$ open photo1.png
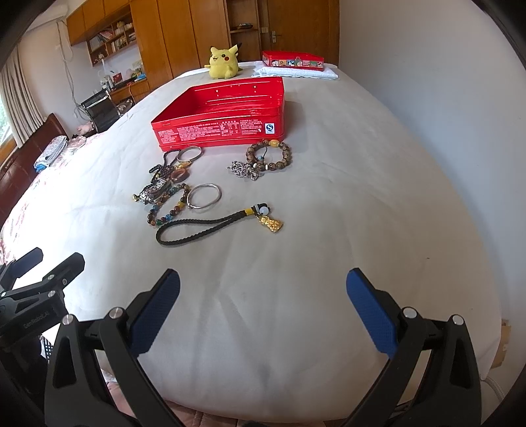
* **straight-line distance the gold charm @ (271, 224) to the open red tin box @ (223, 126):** 198 millimetres.
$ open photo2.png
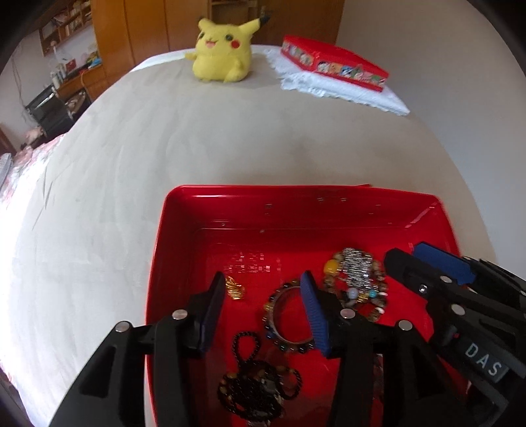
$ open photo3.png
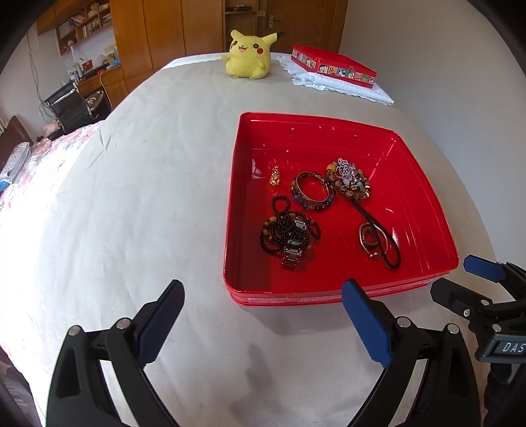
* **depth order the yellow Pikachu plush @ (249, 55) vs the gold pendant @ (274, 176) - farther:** The yellow Pikachu plush.
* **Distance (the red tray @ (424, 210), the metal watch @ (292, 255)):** 195 millimetres.
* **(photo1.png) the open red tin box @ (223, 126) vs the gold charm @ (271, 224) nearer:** The gold charm.
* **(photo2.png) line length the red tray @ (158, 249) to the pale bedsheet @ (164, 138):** 212 millimetres.
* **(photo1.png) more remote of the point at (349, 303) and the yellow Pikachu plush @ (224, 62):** The yellow Pikachu plush @ (224, 62).
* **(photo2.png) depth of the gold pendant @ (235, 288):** 163 millimetres.
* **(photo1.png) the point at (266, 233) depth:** 218 millimetres.
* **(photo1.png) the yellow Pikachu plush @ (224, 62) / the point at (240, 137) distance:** 584 millimetres.
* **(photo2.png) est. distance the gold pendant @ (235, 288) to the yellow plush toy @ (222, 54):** 398 millimetres.
